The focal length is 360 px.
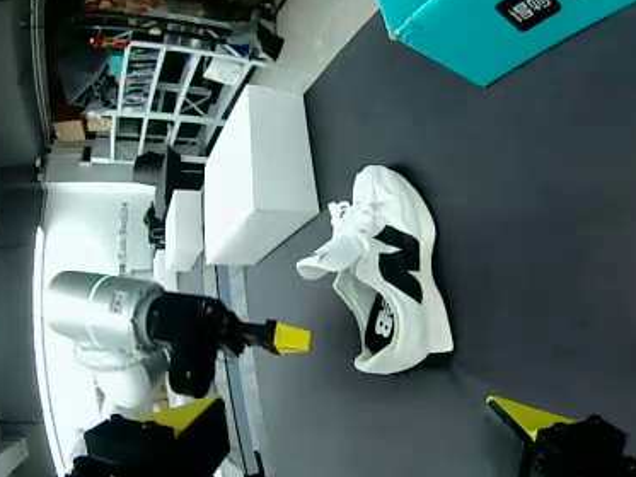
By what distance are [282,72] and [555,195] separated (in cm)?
304.5

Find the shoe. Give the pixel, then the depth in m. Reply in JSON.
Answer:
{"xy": [386, 280], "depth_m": 0.413}

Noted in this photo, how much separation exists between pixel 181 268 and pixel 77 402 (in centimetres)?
317.0

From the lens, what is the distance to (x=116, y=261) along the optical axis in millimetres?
4120

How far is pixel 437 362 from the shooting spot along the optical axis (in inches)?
17.06

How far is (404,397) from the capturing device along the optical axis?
48.1 cm

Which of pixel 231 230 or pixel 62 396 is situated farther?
pixel 62 396

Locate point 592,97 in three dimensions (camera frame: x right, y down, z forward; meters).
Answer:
(0.273, -0.155, 0.266)

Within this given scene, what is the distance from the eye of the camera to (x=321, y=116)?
72.4 centimetres

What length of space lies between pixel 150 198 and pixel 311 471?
4588 mm

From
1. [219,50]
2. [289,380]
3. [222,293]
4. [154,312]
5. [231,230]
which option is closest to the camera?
[154,312]

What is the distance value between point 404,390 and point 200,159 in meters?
3.885

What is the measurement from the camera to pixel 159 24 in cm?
263.2

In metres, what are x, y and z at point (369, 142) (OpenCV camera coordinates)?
(0.083, -0.164, 0.586)

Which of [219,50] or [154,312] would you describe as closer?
[154,312]

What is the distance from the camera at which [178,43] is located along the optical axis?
289.0cm

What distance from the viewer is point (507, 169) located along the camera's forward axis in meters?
0.362

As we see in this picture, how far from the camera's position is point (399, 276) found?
41.9 centimetres
